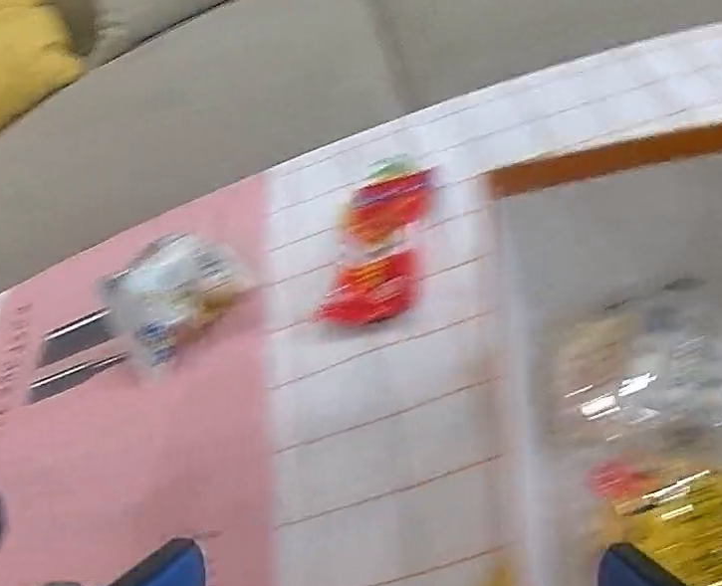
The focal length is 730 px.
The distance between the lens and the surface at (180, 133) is 74 cm.
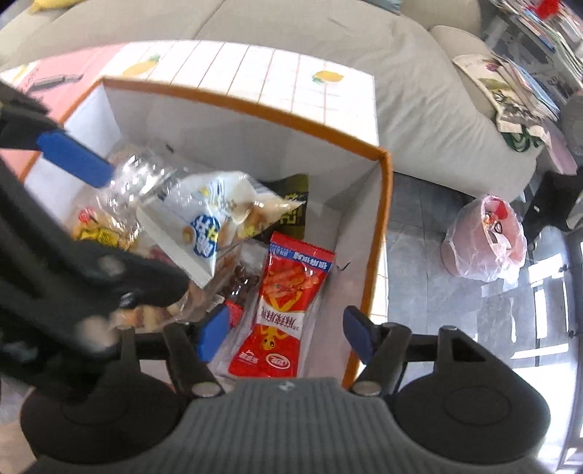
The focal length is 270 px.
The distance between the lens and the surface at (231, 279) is 23 cm.
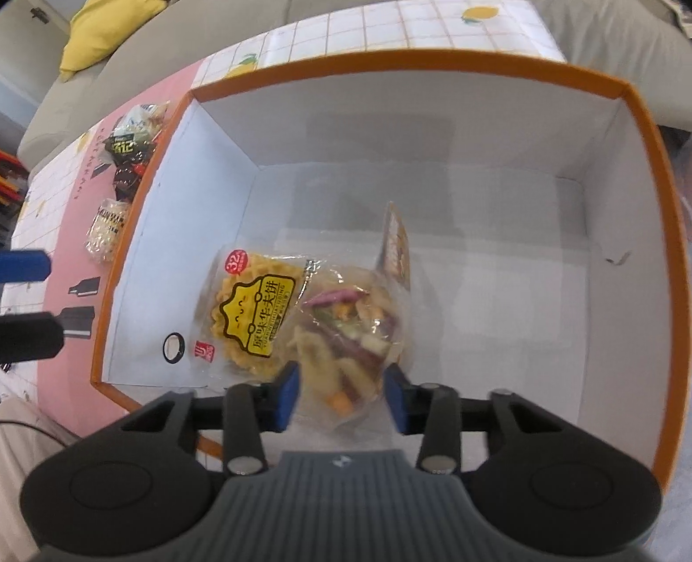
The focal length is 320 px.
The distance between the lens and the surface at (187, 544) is 3 cm.
